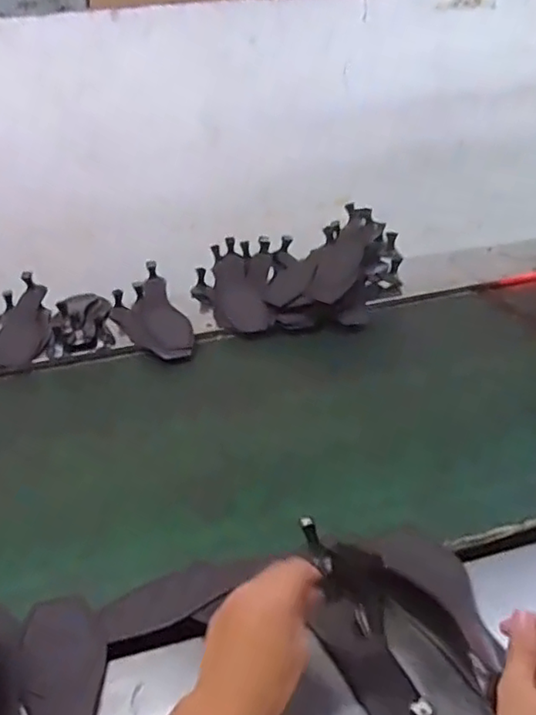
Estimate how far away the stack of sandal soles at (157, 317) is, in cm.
111.3
